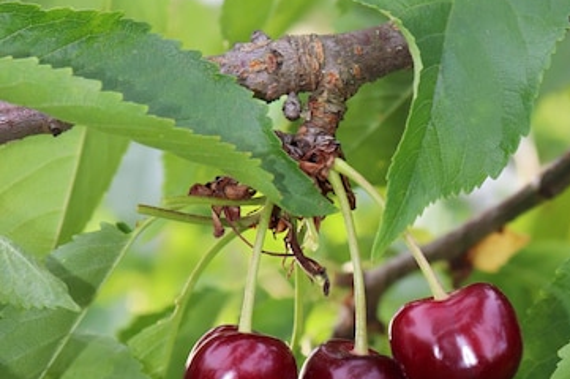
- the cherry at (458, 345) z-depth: 0.36 m.
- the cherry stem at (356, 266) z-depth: 0.38 m.
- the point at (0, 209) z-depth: 0.43 m.
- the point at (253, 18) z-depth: 0.49 m.
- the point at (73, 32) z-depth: 0.36 m.
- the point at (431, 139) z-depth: 0.36 m.
